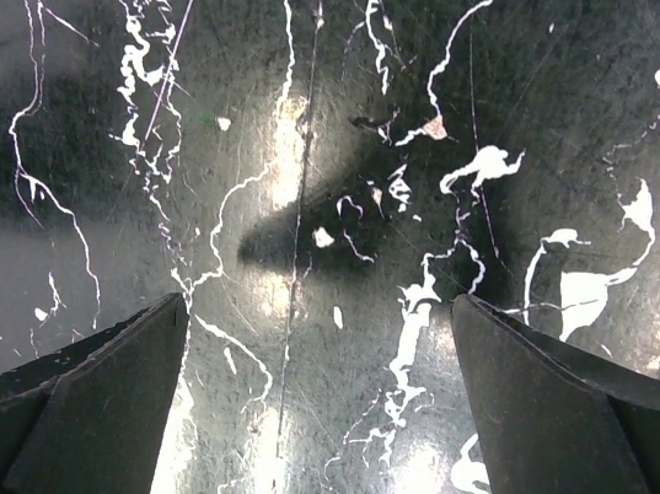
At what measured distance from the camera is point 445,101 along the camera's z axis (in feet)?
0.439

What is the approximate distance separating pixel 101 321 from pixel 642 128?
0.655 feet

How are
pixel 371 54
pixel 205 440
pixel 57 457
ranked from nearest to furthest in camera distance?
pixel 57 457
pixel 371 54
pixel 205 440

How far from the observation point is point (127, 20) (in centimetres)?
15.2

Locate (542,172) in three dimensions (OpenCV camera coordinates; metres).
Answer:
(0.059, -0.021, 0.133)

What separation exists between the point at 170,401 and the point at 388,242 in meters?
0.079

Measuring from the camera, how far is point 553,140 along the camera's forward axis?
0.130 metres

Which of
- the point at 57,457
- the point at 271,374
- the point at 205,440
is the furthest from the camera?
the point at 205,440

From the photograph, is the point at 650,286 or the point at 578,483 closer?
the point at 578,483

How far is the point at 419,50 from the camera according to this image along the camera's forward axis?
13.2 cm

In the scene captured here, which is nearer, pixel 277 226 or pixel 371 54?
pixel 371 54

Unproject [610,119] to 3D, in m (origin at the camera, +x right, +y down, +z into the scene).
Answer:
(0.073, -0.033, 0.125)

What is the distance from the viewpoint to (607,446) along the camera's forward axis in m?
0.070

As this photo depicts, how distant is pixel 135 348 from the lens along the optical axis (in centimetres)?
10.9

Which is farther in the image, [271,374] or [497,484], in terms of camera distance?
[271,374]

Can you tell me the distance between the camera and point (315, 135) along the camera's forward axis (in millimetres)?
147

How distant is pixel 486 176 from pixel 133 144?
0.385 ft

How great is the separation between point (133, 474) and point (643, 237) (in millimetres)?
143

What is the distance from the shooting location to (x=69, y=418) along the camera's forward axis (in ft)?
0.263

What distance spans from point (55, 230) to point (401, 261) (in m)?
0.136

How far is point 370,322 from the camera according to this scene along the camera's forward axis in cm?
16.3

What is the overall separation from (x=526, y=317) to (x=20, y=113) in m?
0.191

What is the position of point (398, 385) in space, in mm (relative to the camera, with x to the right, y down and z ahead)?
(24, 48, 168)
